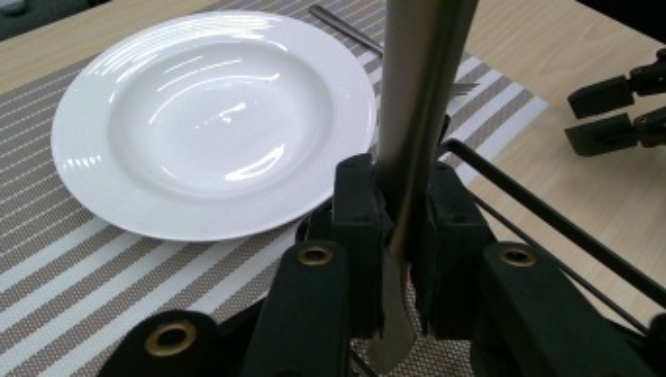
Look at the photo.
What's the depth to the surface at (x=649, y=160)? Roughly 315 millimetres.
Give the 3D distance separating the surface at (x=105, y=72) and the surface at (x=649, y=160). Roughly 415 millimetres.
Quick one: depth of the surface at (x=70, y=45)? Roughly 369 millimetres.
